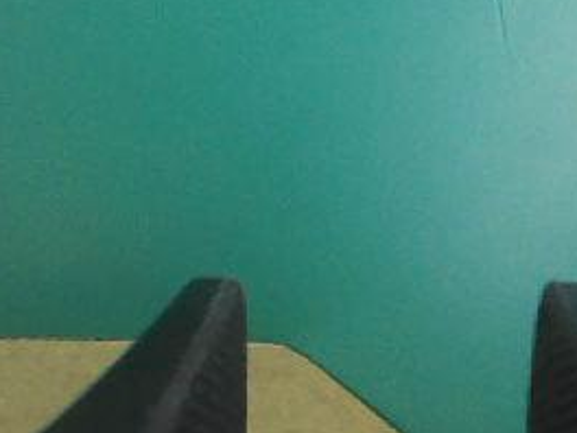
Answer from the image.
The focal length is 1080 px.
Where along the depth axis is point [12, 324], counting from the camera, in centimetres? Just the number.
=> 33.1
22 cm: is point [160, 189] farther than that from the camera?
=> yes
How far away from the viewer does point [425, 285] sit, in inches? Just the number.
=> 11.1
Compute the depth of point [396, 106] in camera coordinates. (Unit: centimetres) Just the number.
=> 28.6
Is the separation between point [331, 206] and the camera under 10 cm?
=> no
